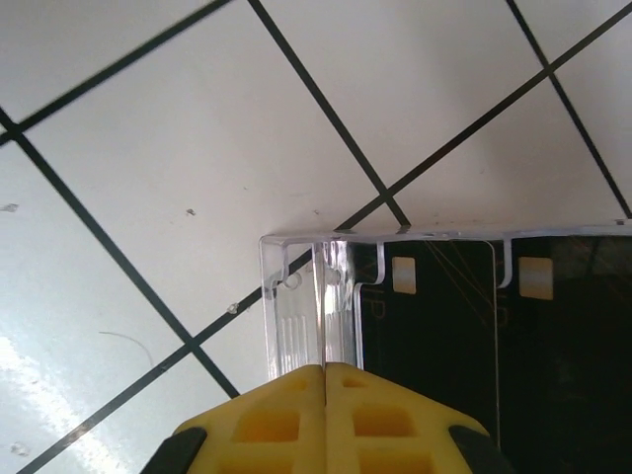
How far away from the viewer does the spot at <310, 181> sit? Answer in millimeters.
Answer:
160 millimeters
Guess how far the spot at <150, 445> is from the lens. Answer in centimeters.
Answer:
15.2 centimeters
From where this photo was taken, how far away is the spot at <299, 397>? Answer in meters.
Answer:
0.073 meters
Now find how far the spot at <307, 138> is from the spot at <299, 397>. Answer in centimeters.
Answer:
11.1 centimeters
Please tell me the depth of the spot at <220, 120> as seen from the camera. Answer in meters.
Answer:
0.151 meters
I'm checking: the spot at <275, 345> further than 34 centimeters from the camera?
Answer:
no
